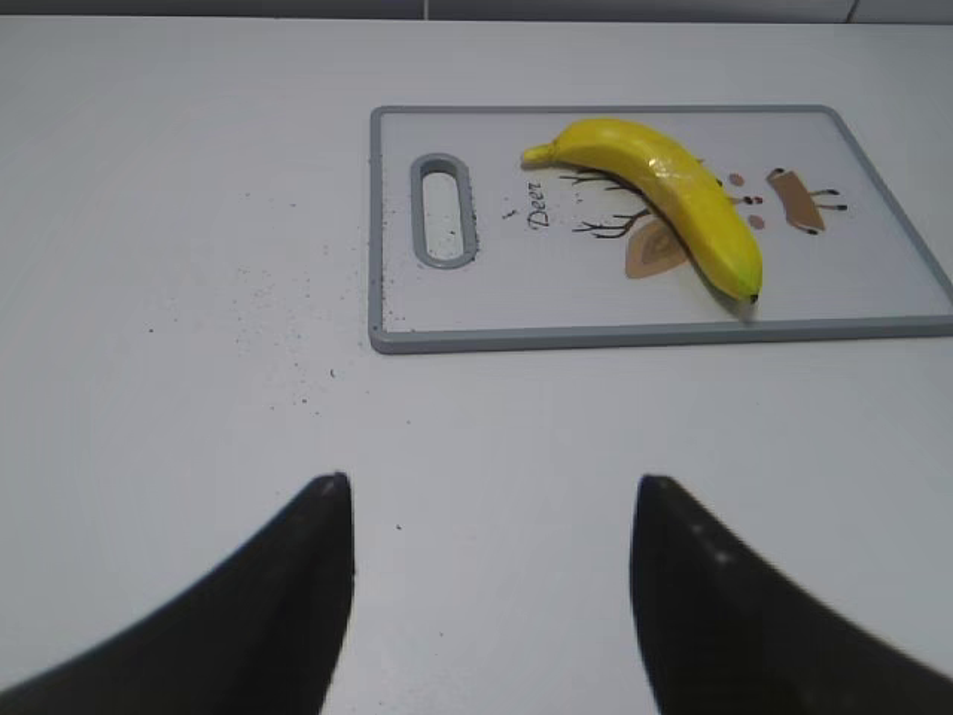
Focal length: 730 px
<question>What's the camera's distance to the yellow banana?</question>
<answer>18.4 inches</answer>
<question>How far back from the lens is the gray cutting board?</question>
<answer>17.9 inches</answer>
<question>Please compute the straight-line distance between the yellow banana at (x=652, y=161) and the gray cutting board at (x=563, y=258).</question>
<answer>3.4 inches</answer>
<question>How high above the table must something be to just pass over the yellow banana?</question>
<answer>1.5 inches</answer>
